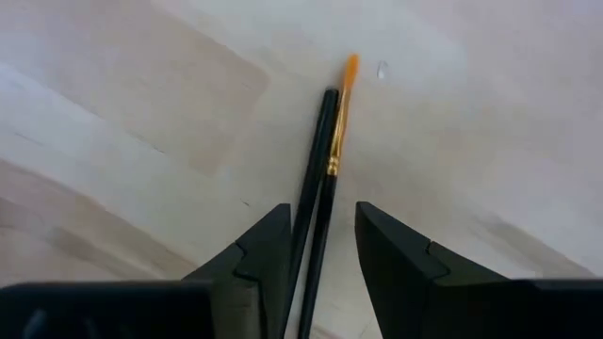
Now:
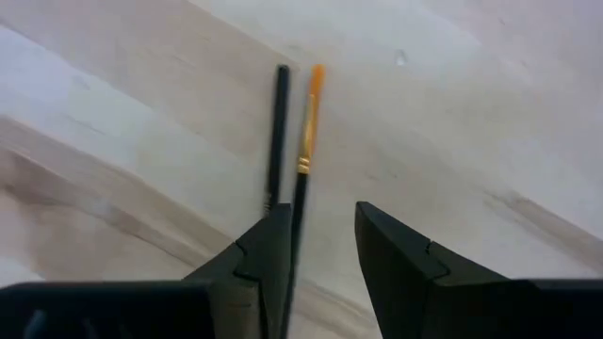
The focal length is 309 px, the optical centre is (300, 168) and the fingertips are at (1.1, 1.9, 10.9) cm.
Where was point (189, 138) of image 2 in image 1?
[147, 155]
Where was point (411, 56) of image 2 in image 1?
[394, 68]
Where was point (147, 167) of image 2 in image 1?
[93, 183]
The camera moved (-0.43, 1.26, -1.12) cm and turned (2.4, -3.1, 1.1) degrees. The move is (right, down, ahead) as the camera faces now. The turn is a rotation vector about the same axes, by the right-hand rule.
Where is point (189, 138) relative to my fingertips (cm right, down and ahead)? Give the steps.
Match in image 1: (147, 155)
Lens distortion: small
With the camera's turn undone = (147, 155) rotated by (-2.4, 3.1, -1.1) degrees = (167, 171)
Disparity in y = 171 - 138 = 33 px
Pixels from centre = 171 - 168 = 3 px
Depth = (focal length · move down - pixels from centre · move ahead) / disparity = (309 · 1.26 - 3 · (-1.12)) / 33 = (389.34 - (-3.36)) / 33 = 392.7 / 33 = 11.9 cm
Right of the camera = (x - centre x) · depth / focal length = (189 - 300) · 11.9 / 309 = -4.3 cm
Down from the camera = (y - centre y) · depth / focal length = (138 - 168) · 11.9 / 309 = -1.2 cm
From the fingertips = (right, down, depth) - fingertips = (-4.3, -1.2, 11.9) - (1.1, 1.9, 10.9) = (-5.4, -3.1, 1.0) cm
Would closing now pinch that exact spot? no
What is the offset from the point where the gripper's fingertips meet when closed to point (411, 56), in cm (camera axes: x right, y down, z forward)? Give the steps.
Match in image 1: (394, 68)
Lens distortion: small
With the camera's turn undone = (394, 68) rotated by (-2.4, 3.1, -1.1) degrees = (409, 79)
Disparity in y = 79 - 56 = 23 px
Pixels from centre = 79 - 168 = -89 px
Depth = (focal length · move down - pixels from centre · move ahead) / disparity = (309 · 1.26 - (-89) · (-1.12)) / 23 = (389.34 - 99.68) / 23 = 289.66 / 23 = 12.6 cm
Right of the camera = (x - centre x) · depth / focal length = (411 - 300) · 12.6 / 309 = 4.5 cm
Down from the camera = (y - centre y) · depth / focal length = (56 - 168) · 12.6 / 309 = -4.6 cm
From the fingertips = (right, down, depth) - fingertips = (4.5, -4.6, 12.6) - (1.1, 1.9, 10.9) = (3.4, -6.5, 1.7) cm
Would closing now pinch that exact spot? no
